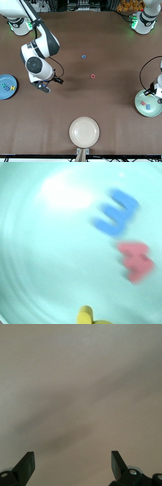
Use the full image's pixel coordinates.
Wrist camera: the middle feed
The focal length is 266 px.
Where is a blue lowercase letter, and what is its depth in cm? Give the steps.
Location: (117, 214)
Edge pixels: (104, 232), (126, 194)
Size in the image = √((126 - 104)² + (232 - 194)²) = 44 px
Physical size ≈ 3.6 cm
Depth = focal length × physical size / size in the image = 266 × 3.6 / 44 = 21.8 cm
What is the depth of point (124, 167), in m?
0.217
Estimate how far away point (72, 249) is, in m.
0.226
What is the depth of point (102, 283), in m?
0.230
